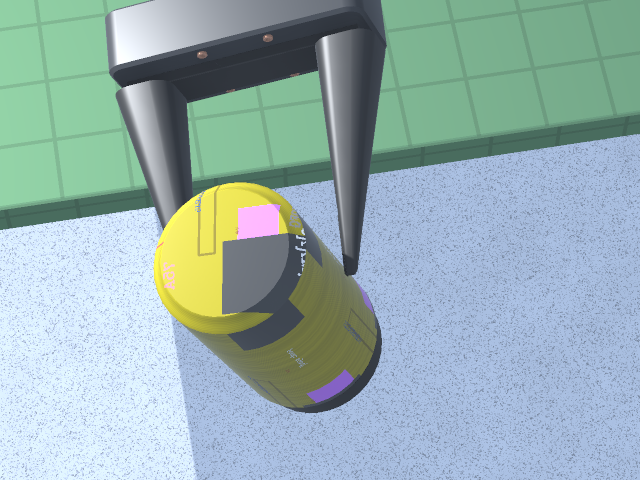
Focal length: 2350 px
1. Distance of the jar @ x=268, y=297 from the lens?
3.4 feet
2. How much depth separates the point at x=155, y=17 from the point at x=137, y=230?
3.8 feet
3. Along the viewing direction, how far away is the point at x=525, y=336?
7.4 feet
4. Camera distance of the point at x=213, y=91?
3.8 feet
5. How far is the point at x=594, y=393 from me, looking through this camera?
7.3 feet
